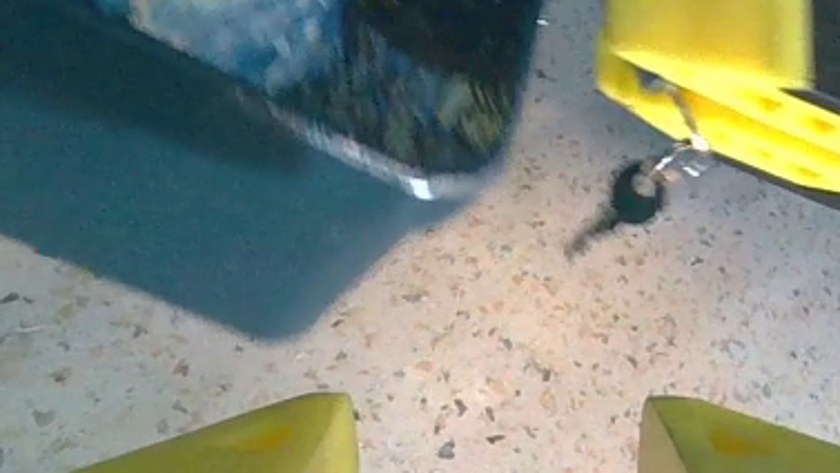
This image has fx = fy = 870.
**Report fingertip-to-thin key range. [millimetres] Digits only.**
157

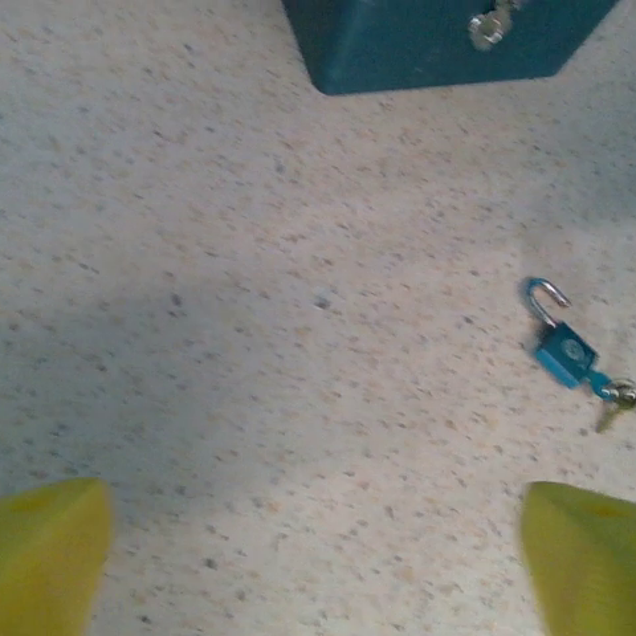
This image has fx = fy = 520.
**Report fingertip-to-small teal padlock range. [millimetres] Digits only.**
192

